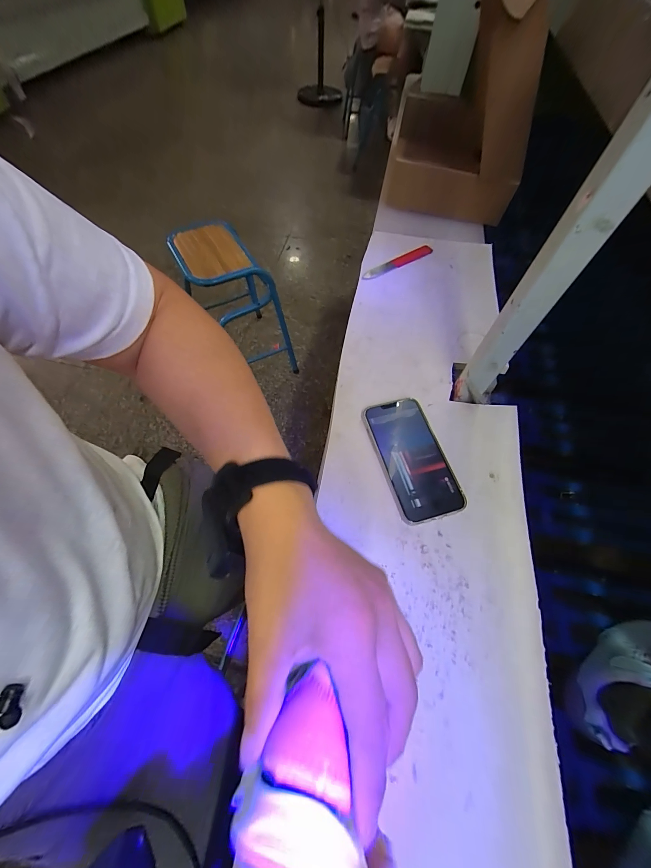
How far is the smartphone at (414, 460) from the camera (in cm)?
40.6
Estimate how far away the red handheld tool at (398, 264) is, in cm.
60.3
